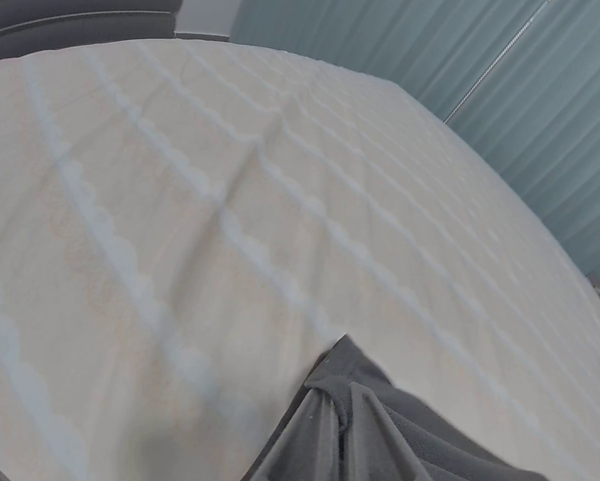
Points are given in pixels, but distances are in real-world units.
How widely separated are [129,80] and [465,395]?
460 mm

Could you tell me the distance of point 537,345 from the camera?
247 millimetres

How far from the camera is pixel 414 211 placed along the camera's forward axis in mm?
306

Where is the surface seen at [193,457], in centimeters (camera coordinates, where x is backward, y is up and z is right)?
(-9.2, -9.5, -5.2)

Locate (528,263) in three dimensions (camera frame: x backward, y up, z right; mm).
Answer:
(-410, -41, 469)

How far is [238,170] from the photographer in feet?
0.693

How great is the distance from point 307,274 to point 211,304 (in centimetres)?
6.9

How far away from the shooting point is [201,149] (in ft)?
0.723

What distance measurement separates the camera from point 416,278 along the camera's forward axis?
0.746 feet

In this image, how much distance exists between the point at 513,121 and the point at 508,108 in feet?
0.237

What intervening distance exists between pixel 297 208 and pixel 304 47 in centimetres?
187.9

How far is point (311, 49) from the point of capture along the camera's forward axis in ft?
5.076

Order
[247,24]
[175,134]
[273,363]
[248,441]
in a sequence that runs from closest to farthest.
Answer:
[248,441] < [273,363] < [175,134] < [247,24]

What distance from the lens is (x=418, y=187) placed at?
0.357 m

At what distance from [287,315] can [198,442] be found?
86mm

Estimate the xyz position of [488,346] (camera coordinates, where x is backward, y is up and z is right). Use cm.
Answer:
(-20.9, -10.8, 19.1)

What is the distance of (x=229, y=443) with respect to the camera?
0.102 metres

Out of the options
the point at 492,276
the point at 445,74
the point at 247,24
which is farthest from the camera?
the point at 247,24

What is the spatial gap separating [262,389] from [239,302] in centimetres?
5.1

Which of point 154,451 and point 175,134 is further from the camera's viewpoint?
point 175,134

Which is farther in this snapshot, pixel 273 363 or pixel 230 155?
pixel 230 155

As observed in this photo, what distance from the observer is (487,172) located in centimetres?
75.4

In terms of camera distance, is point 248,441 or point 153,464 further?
point 248,441
